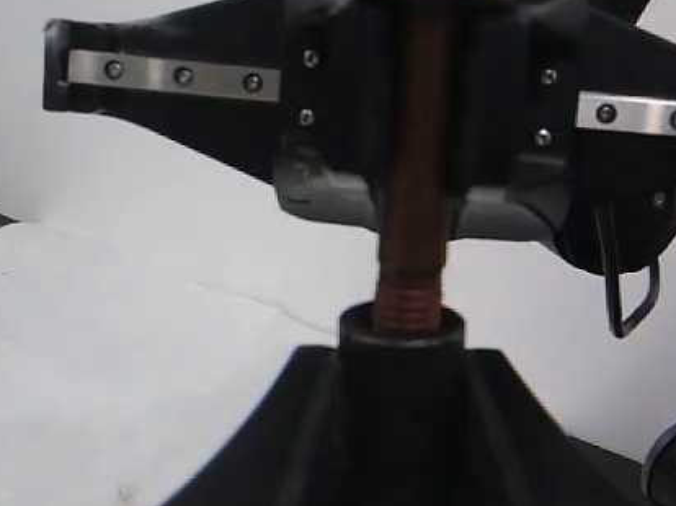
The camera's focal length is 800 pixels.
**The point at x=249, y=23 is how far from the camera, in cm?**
17 centimeters

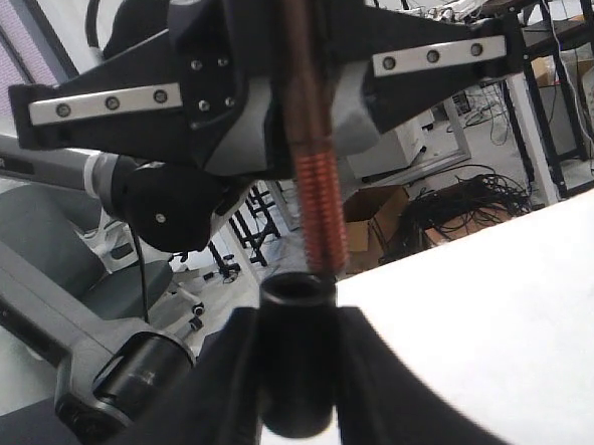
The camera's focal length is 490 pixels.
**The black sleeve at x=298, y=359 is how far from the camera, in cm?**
10 centimeters

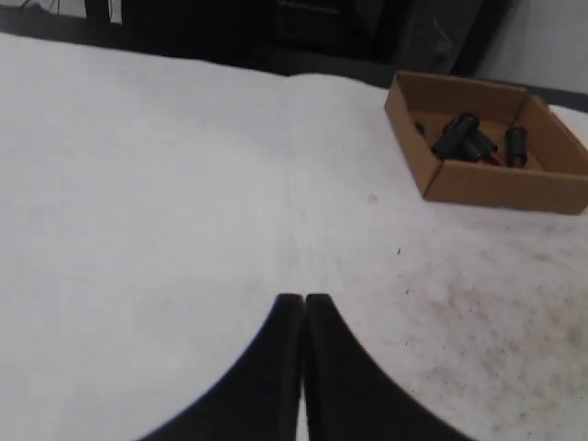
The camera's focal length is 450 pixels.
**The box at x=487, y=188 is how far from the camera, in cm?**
37 centimeters

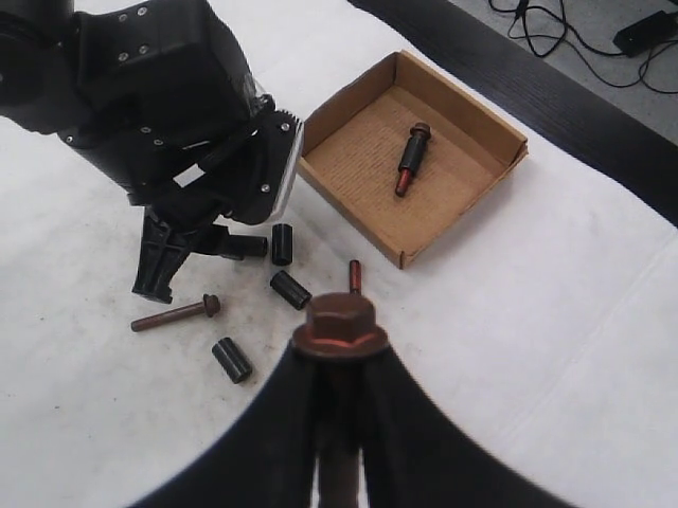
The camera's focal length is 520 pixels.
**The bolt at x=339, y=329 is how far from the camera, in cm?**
10 centimeters

